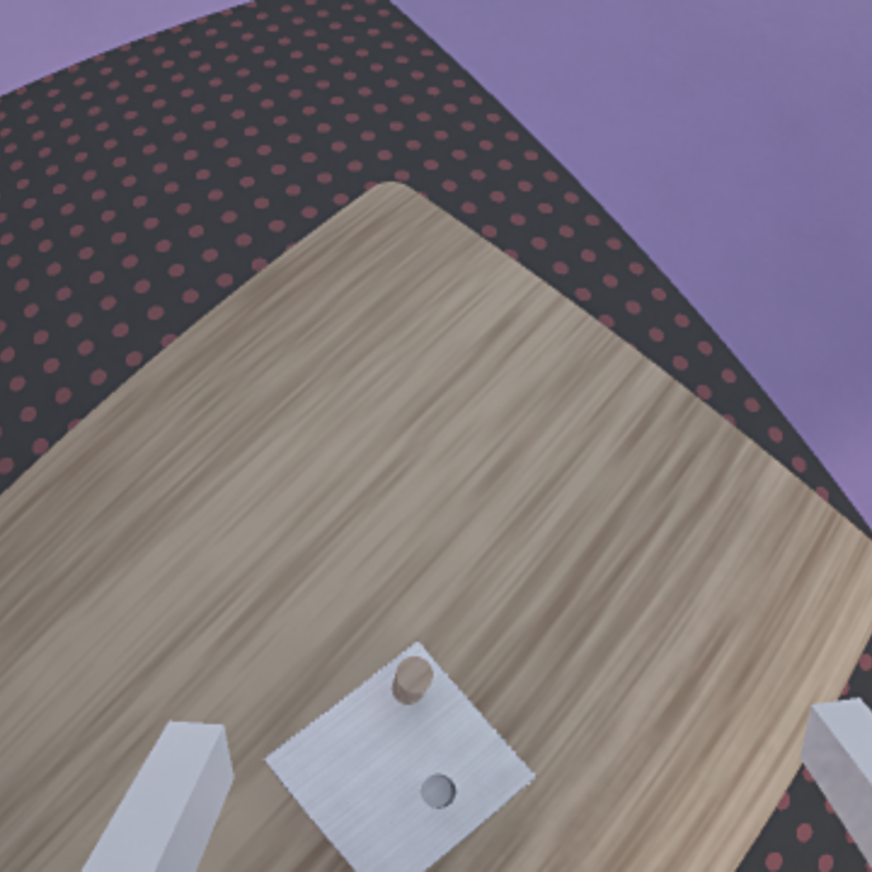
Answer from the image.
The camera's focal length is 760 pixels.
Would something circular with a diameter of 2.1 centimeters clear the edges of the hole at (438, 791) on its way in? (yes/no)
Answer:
No
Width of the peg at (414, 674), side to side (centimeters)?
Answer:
1.2
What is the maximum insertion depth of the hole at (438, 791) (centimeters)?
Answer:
1.5
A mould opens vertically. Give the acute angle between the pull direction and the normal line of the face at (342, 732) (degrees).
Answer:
0
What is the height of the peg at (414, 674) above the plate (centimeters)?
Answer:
4.0
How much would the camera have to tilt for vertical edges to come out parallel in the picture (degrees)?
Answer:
63
